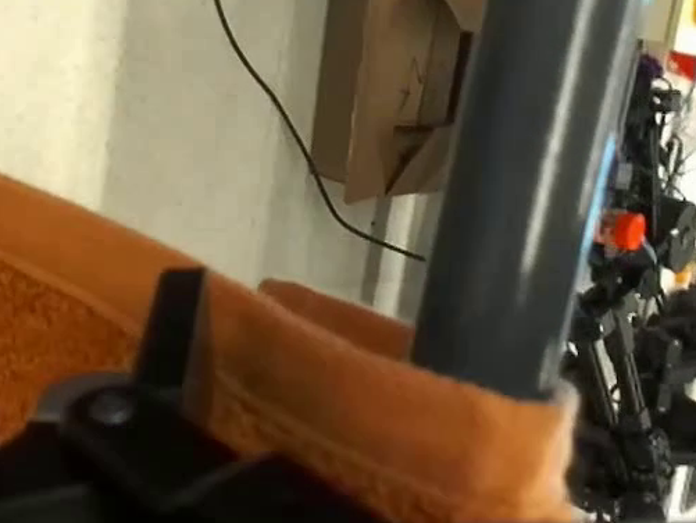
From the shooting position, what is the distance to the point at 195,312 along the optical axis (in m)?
0.14

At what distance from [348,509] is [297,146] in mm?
1460

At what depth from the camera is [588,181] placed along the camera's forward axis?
0.13 meters

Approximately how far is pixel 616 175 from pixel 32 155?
26.85 inches

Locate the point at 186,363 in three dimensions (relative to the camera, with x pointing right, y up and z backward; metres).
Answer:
(-0.020, -0.013, -0.127)

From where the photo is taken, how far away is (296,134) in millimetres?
1517

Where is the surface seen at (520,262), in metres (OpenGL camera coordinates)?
(0.022, 0.000, -0.129)

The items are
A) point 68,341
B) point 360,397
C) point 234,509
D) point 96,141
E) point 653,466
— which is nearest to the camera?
point 234,509

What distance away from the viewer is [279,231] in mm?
1566

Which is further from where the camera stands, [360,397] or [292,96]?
[292,96]

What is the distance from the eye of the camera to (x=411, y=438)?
129mm

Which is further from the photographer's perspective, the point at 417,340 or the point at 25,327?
the point at 25,327

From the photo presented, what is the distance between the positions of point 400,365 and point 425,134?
50.99 inches

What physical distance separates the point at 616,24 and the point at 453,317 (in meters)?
0.04

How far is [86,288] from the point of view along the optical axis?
160 millimetres

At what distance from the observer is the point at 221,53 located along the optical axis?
4.552 feet

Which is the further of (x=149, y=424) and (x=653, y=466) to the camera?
(x=653, y=466)

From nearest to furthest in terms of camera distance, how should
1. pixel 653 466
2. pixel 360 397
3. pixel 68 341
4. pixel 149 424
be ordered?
pixel 149 424
pixel 360 397
pixel 68 341
pixel 653 466

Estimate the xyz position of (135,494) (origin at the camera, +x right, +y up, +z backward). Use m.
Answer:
(-0.021, -0.022, -0.100)

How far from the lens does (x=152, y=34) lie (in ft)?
4.27

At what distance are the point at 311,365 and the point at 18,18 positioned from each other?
1126 mm

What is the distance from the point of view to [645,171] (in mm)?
1053

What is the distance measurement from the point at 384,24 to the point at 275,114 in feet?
0.77
